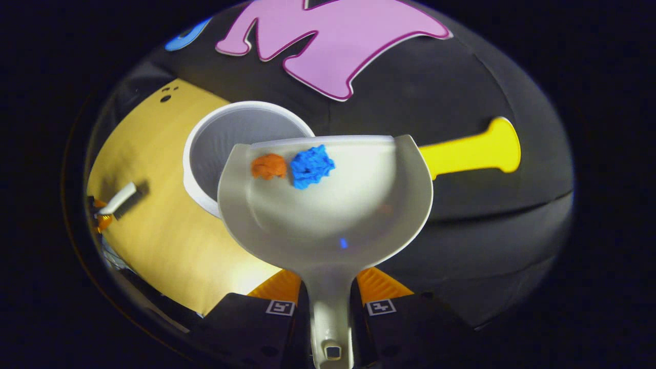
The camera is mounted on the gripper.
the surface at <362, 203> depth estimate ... 178 millimeters
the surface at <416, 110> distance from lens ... 224 millimeters
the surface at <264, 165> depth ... 183 millimeters
